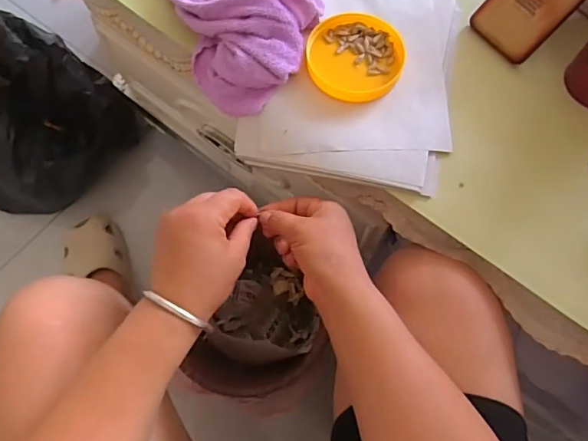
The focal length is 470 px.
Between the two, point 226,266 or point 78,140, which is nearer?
point 226,266

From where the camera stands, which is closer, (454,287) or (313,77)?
(454,287)

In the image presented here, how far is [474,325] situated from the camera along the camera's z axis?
408 millimetres

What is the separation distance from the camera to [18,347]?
0.404 m

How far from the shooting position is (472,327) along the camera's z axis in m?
0.408

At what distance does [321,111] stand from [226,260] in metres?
0.170

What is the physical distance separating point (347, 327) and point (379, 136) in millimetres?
178

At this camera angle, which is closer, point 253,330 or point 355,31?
point 355,31

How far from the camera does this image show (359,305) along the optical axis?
381 mm

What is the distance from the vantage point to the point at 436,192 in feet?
1.421

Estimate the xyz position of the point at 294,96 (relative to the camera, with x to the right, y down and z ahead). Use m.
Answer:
(0.001, -0.123, 0.461)

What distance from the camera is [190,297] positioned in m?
0.385

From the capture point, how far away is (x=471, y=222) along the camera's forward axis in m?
0.433

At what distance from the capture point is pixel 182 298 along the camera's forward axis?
0.383 metres

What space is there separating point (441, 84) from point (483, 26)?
8.6cm

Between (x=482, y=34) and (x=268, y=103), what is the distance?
24.4cm

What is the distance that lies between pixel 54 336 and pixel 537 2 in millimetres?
543

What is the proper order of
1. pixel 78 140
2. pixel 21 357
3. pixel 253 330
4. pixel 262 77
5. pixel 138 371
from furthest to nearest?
pixel 78 140
pixel 253 330
pixel 262 77
pixel 21 357
pixel 138 371

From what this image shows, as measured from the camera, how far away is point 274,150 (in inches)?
17.99

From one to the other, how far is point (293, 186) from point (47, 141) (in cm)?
48.8

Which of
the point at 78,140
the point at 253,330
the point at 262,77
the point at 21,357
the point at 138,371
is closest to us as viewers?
the point at 138,371

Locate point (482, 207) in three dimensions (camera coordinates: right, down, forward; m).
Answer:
(0.179, -0.013, 0.440)

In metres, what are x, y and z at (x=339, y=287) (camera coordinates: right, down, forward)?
(0.038, 0.053, 0.389)
